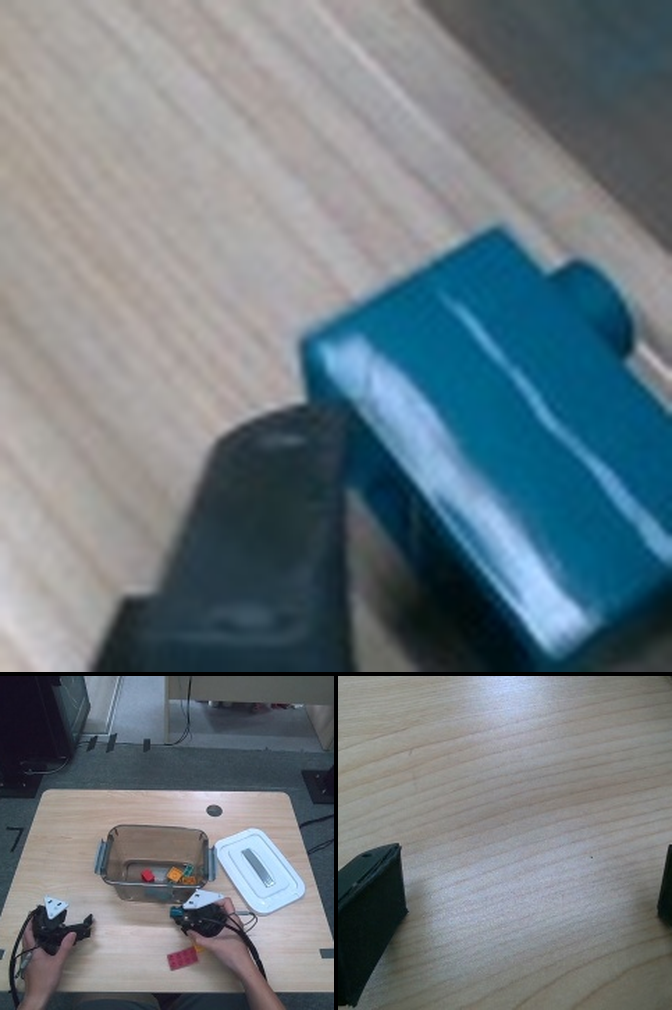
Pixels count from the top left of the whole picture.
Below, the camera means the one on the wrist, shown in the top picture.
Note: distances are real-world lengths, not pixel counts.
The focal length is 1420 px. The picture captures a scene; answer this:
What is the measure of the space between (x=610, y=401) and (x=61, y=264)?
58mm

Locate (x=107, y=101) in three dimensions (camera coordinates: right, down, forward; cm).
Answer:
(-2.2, -2.2, 14.0)

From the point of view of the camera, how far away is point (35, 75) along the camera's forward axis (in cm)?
14.3

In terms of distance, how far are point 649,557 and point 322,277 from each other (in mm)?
51

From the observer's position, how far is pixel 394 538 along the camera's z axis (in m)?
0.10

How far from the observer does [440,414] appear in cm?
9.3

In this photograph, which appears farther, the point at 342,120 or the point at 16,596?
the point at 342,120

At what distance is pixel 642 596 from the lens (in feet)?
0.28

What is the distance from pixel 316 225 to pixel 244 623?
6.6 cm

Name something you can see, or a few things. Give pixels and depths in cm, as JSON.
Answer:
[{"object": "dark teal brick", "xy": [505, 440], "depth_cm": 9.1}]

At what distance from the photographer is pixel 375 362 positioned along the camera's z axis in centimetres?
9.5

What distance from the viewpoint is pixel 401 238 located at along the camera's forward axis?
0.426 feet

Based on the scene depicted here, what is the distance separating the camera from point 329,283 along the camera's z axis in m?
0.13

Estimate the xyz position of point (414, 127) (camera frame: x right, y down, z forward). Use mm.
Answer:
(8, -20, 136)

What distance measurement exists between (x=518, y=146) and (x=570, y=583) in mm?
59

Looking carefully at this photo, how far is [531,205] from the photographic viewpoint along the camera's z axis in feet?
0.43
